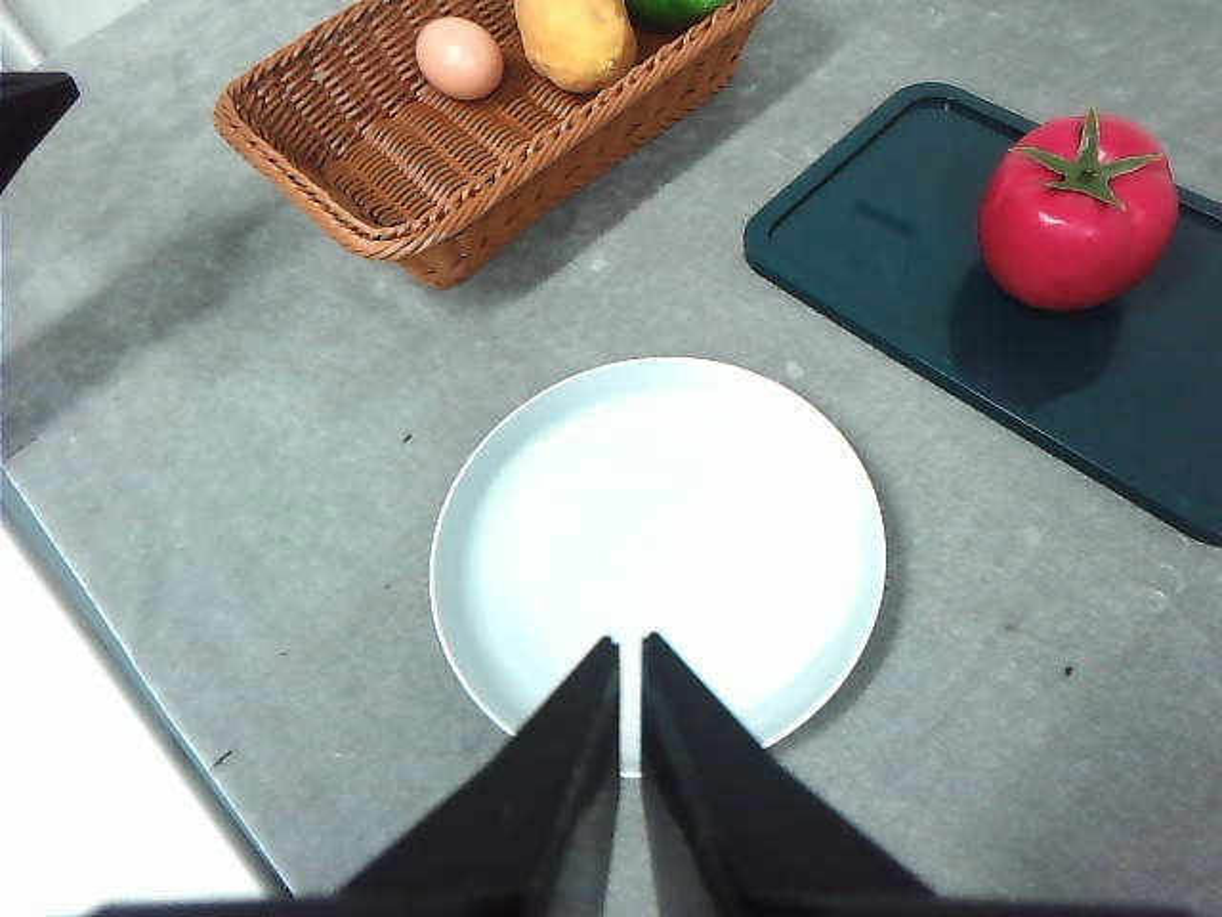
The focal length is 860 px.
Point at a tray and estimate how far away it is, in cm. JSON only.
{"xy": [898, 228], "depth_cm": 43.7}
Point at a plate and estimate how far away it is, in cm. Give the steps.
Location: (659, 547)
Opposite edges: (433, 613), (880, 513)
Apparent span = sqrt((880 - 433)**2 + (613 - 513)**2) = 458 px
Physical span ~ 18.5 cm
Distance from the camera = focal length * physical span / apparent span = 860 * 18.5 / 458 = 34.7 cm
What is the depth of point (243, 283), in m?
0.495
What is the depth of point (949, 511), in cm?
35.9
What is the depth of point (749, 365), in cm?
41.2
